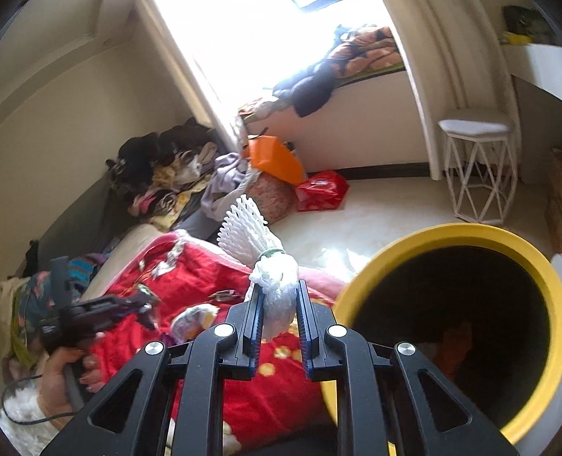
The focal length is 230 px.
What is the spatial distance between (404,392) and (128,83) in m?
3.07

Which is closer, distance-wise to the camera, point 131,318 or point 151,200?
point 131,318

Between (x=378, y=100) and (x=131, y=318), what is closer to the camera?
(x=131, y=318)

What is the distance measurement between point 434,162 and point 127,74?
10.127 ft

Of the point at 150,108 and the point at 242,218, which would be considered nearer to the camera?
the point at 242,218

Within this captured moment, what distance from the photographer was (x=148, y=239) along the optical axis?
1.07 meters

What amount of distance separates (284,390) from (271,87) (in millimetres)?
1915

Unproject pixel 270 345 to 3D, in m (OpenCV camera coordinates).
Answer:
(-0.012, 0.139, 0.242)

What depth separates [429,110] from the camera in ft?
2.33

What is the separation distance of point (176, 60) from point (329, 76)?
51.86 inches

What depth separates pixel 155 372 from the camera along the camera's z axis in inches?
2.04

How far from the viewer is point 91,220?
160.2 centimetres

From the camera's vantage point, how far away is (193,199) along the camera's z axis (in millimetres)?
1677

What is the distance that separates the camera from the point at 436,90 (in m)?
0.67

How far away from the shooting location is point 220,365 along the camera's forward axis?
64mm

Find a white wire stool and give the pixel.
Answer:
(478, 174)

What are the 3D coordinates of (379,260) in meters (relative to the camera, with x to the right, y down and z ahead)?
(0.116, 0.038, 0.250)

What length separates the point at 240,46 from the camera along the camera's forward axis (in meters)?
1.54
